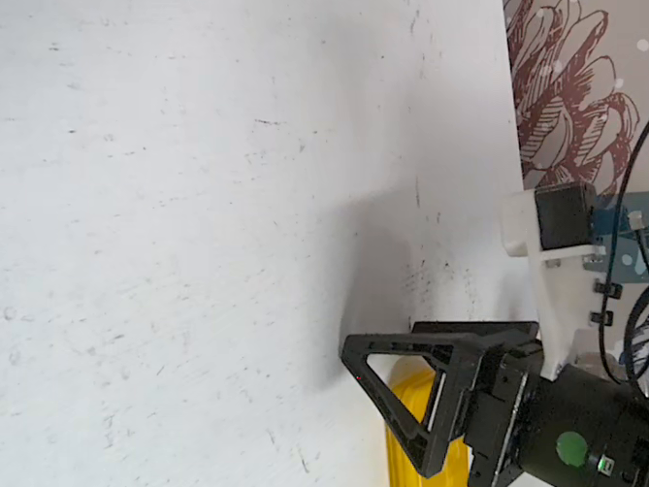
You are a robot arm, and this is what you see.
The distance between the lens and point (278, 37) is 33.3 cm.
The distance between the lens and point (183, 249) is 27.8 cm.
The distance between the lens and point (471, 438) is 31.1 cm.
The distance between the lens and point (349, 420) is 37.0 cm.
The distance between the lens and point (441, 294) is 46.8 cm.
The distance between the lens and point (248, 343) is 30.7 cm.
